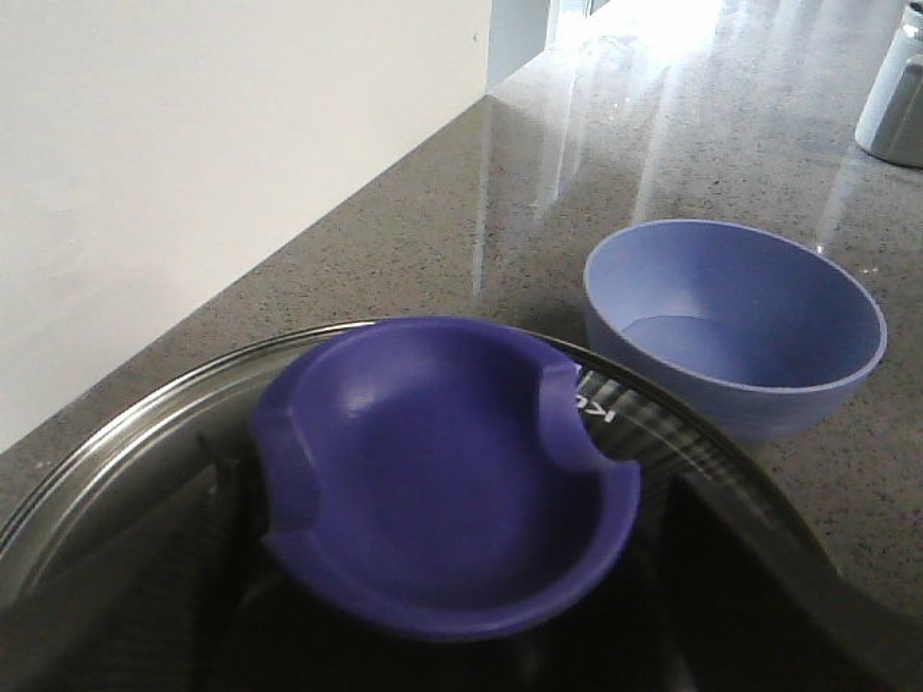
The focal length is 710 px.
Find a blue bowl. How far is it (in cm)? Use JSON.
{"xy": [742, 320], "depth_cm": 43.3}
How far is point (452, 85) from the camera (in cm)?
67.5
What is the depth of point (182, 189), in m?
0.398
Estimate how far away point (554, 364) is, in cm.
12.9
